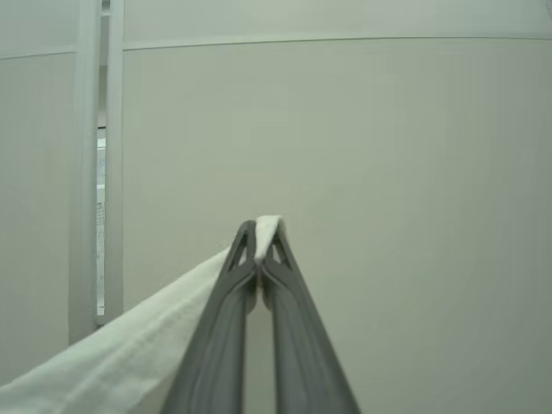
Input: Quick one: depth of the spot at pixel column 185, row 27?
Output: 548 mm.
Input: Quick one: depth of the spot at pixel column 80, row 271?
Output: 458 mm.
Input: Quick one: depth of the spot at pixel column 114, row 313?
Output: 453 mm.
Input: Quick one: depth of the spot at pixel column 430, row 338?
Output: 480 mm.
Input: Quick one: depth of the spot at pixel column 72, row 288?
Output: 450 mm.
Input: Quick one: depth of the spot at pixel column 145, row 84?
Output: 526 mm.
